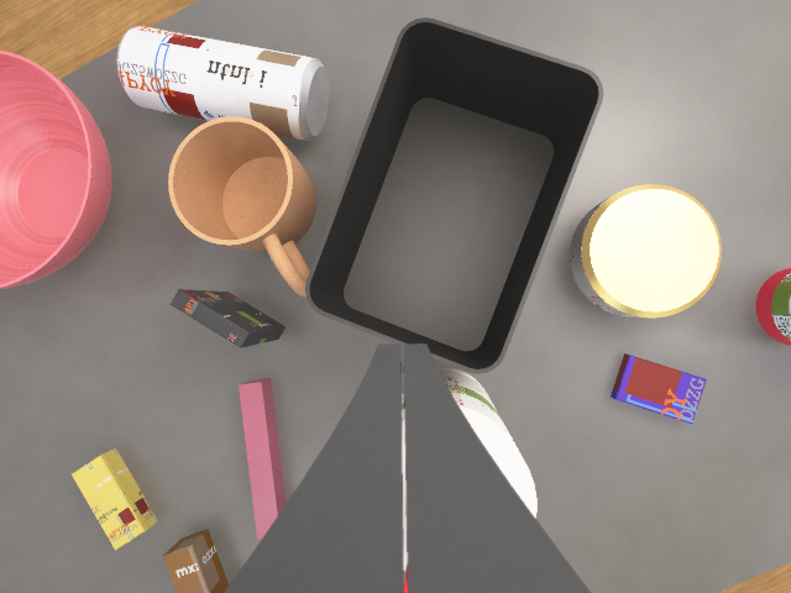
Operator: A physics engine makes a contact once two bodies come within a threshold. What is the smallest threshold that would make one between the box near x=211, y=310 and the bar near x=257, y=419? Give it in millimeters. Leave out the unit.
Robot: 30
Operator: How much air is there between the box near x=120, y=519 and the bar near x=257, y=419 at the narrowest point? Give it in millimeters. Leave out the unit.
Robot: 83
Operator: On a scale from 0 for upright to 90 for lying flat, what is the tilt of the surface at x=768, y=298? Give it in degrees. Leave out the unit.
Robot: 1
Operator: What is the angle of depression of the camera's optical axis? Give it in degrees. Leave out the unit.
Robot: 85
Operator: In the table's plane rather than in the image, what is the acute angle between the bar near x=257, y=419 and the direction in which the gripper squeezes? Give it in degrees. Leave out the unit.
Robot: 83
